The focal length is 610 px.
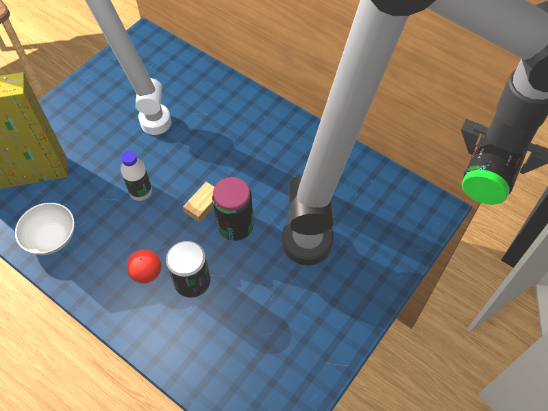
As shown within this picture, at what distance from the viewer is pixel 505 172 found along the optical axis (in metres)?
0.990

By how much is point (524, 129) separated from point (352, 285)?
0.478 m

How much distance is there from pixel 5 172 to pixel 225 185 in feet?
1.640

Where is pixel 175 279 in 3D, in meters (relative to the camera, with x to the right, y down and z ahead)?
(-0.188, 0.140, 1.151)

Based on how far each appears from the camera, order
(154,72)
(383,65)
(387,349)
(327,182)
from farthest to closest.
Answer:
(387,349) > (154,72) > (327,182) > (383,65)

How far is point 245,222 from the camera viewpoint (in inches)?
48.28

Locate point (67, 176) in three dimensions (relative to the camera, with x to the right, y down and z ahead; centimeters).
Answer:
(-46.5, -6.6, 136.6)

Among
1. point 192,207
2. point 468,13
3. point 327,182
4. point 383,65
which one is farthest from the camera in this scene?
point 192,207

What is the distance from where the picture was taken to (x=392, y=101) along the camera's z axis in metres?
1.243

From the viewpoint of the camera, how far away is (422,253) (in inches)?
49.71

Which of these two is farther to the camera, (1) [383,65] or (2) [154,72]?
(2) [154,72]

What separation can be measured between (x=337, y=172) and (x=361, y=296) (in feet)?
1.064

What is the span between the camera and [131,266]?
119.0 centimetres

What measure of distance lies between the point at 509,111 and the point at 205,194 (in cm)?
66.0

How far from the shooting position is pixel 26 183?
4.444 ft

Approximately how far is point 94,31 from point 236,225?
5.981 ft

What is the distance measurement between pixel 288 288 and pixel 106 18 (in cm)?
63.1

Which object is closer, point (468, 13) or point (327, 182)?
point (468, 13)

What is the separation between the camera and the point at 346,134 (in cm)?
91.3

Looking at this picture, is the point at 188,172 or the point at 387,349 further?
the point at 387,349

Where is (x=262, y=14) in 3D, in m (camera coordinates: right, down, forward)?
(-0.026, -0.413, 1.312)

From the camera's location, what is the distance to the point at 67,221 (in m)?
1.291

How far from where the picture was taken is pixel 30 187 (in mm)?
1354
